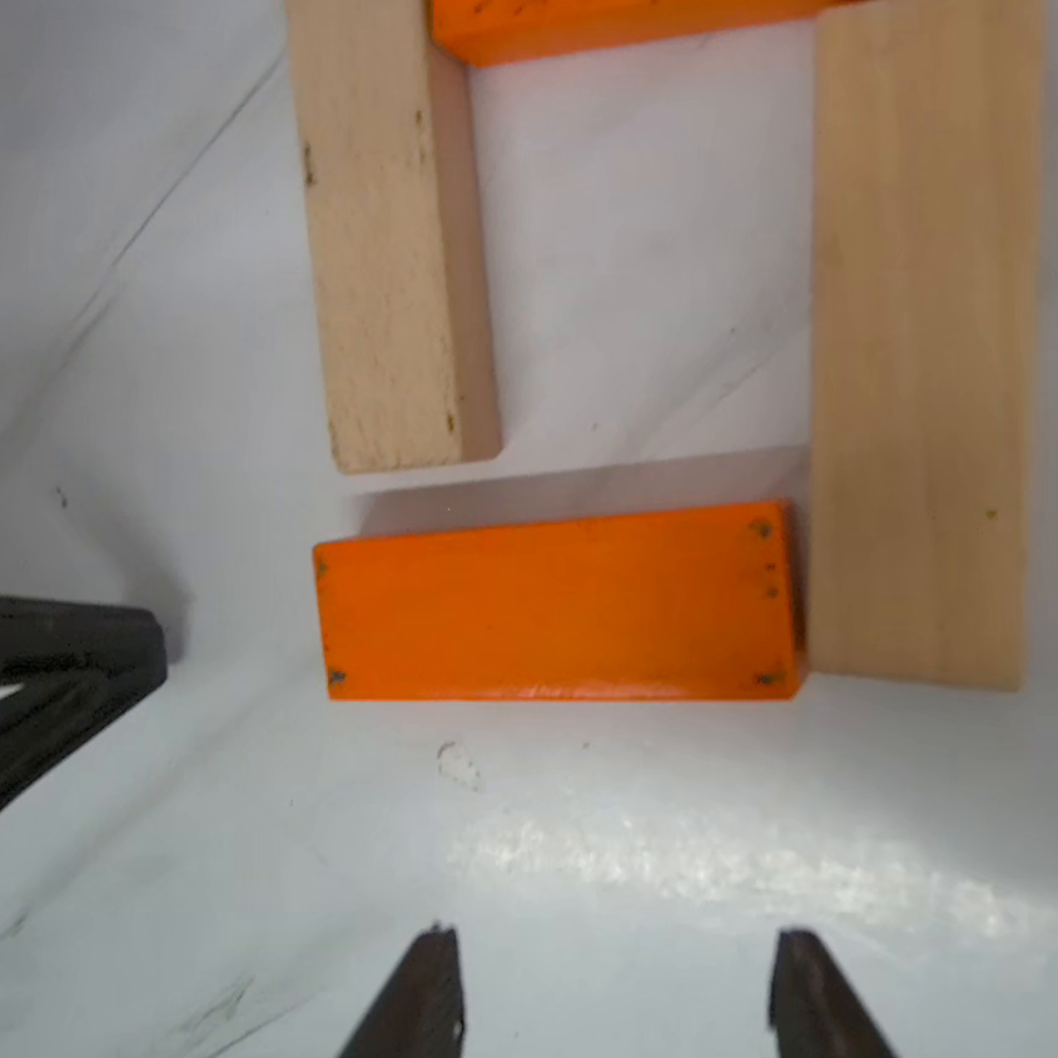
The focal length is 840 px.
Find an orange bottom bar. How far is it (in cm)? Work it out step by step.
Location: (561, 601)
Edge pixels: (552, 521), (569, 700)
Size in the image = √((569 − 552)² + (700 − 521)²) = 180 px
True size ≈ 2.9 cm
Depth = focal length × true size / size in the image = 840 × 2.9 / 180 = 13.5 cm
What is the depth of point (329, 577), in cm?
15.8
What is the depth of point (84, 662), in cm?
16.7
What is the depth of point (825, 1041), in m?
0.080
